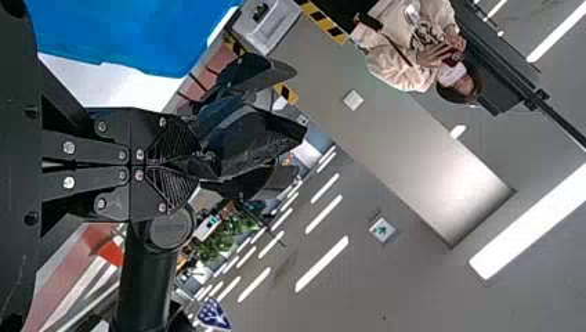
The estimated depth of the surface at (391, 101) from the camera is 237 centimeters.
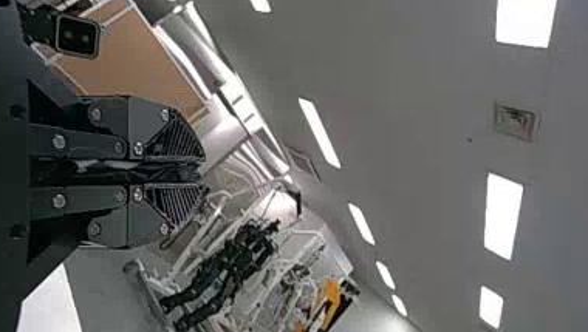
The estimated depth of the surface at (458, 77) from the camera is 224 centimeters.
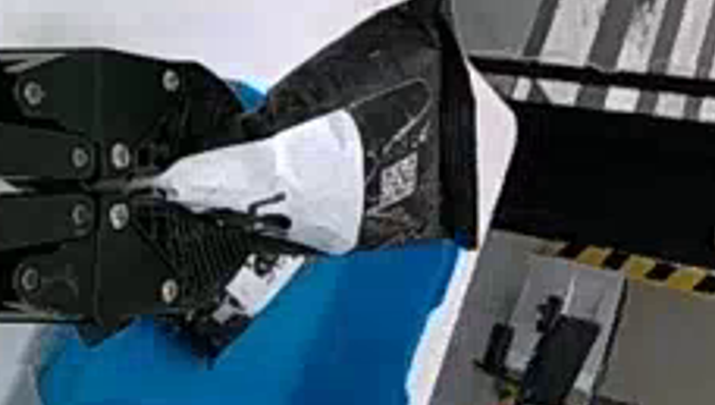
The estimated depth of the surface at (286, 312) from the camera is 59 centimeters.
